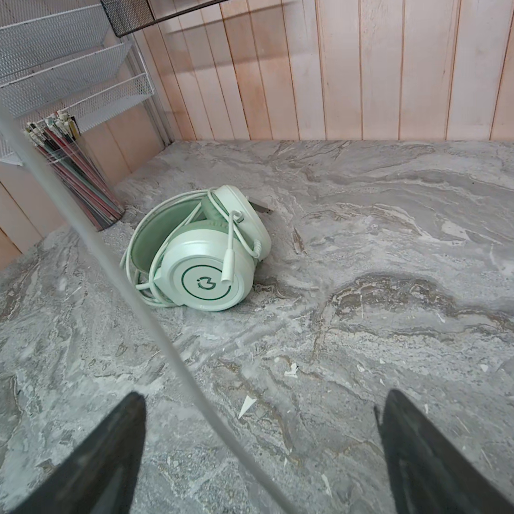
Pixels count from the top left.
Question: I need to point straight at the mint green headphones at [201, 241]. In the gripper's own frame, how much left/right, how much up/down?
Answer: left by 5.5cm; down by 5.8cm

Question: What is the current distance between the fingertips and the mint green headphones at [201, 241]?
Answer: 22.2cm

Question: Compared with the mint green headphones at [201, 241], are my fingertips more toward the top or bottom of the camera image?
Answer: bottom

